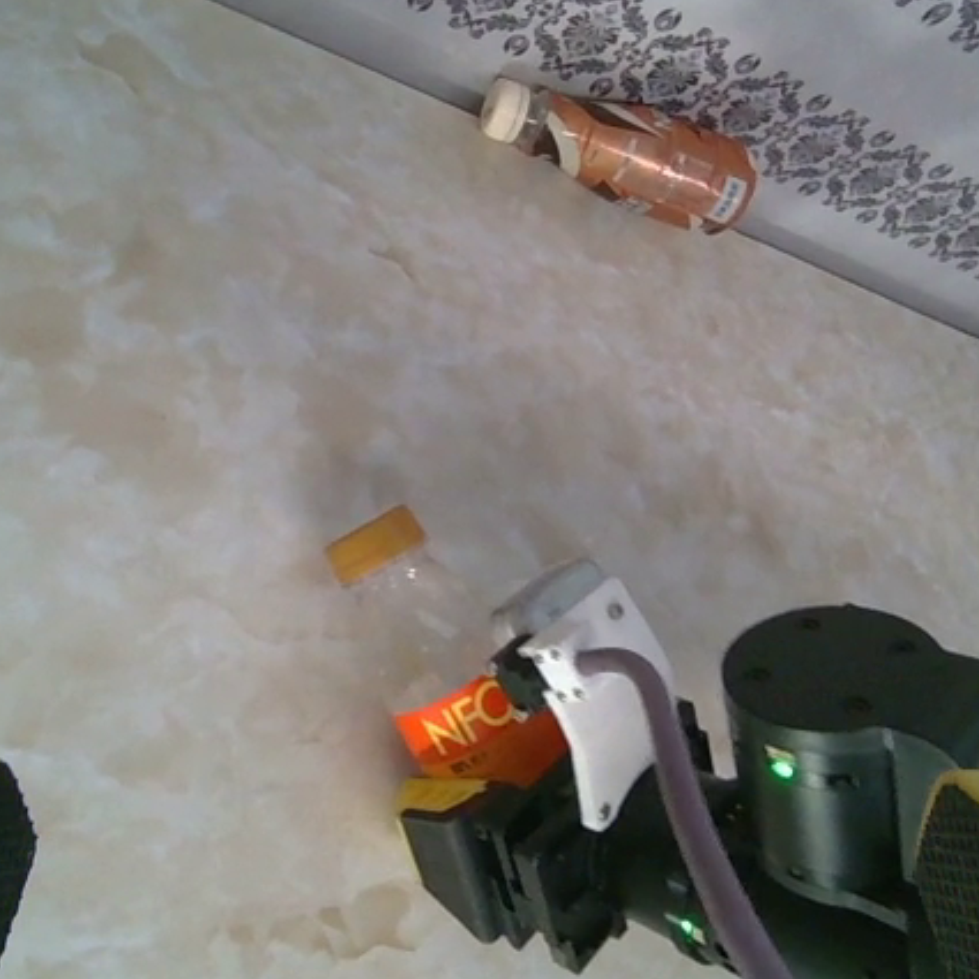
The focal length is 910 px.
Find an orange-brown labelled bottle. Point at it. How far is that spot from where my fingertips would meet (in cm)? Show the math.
Where the fingertips would meet: pixel (471, 810), depth ~ 9.4 cm
Orange-brown labelled bottle: pixel (671, 171), depth ~ 52.0 cm
Ahead = object depth - fingertip depth = 52.0 - 9.4 = 42.6 cm
Right of the fingertips ~ 11.9 cm
Down from the fingertips ~ -21.1 cm
Straight-line distance = sqrt(ahead**2 + right**2 + down**2) = sqrt(42.6**2 + 11.9**2 + (-21.1)**2) = 49.0 cm
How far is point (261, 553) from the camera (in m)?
0.388
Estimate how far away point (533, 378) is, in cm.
49.3
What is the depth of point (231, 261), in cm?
42.0
